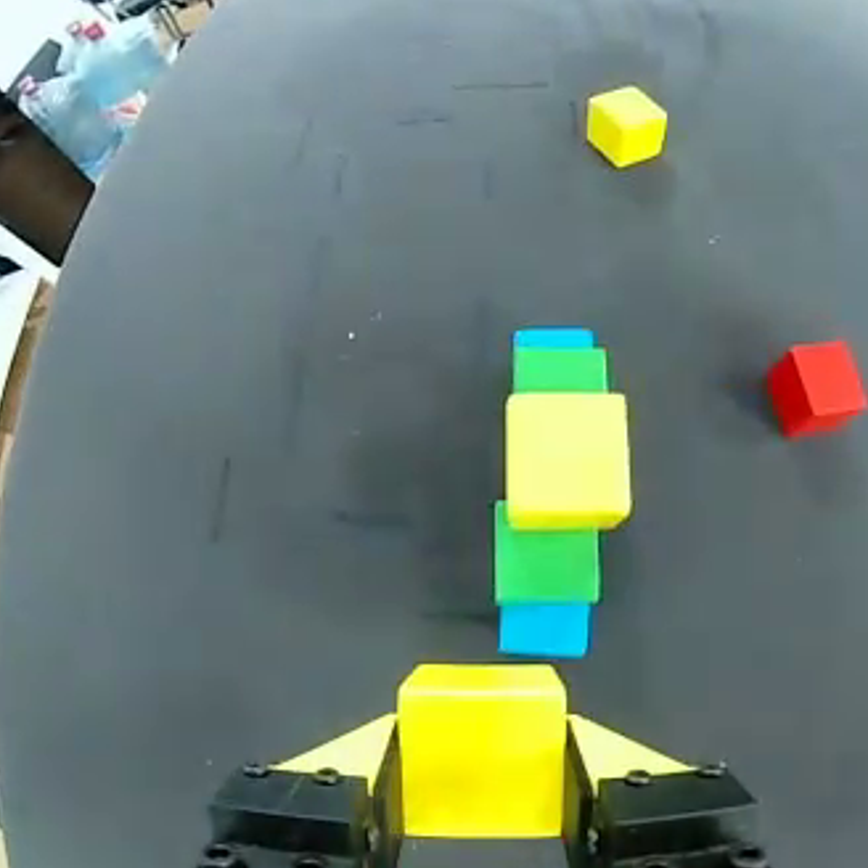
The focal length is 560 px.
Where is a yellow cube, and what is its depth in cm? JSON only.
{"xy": [570, 459], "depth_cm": 13.7}
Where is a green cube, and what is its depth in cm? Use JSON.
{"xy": [541, 564], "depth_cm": 16.1}
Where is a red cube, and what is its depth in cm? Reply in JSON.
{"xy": [816, 392], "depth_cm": 19.2}
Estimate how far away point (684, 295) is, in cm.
23.5
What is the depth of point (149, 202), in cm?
28.2
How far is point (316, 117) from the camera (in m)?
0.279
